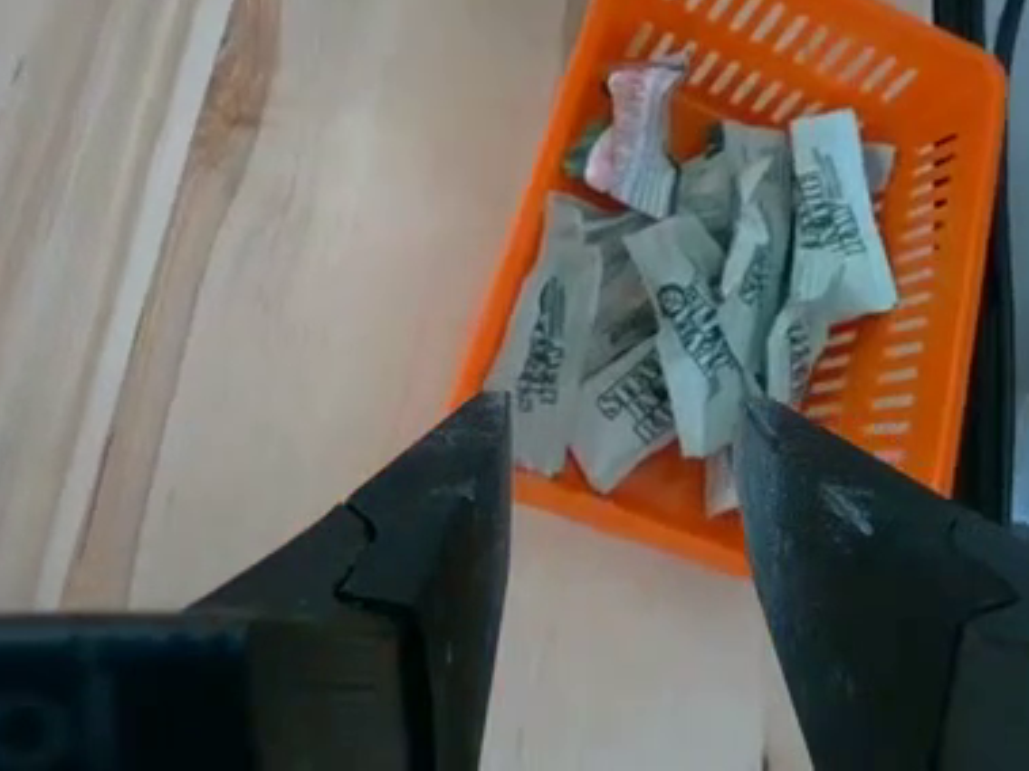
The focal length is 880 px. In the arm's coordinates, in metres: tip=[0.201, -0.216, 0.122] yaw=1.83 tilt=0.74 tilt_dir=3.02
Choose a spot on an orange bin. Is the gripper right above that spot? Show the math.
Orange bin: at (799, 47)
Spot straight below the gripper: (438, 517)
Offset right in the picture ≈ 0.084 m
Offset up in the picture ≈ 0.122 m
Picture right, in the arm's axes = (cos(yaw), sin(yaw)) = (cos(1.83), sin(1.83)) = (-0.256, 0.967)
Picture up, in the arm's axes = (-sin(yaw), cos(yaw)) = (-0.967, -0.256)
Move = offset right × picture right + offset up × picture up = 0.084 × (-0.256, 0.967) + 0.122 × (-0.967, -0.256) = (-0.139, 0.050) m
Goal = tip + move = (0.201, -0.216) + (-0.139, 0.050) = (0.062, -0.166) m
Distance to move = √((-0.139)² + 0.050²) = 0.148 m
Lined up (within 0.02 m)? 0.148 ≥ 0.02, so no
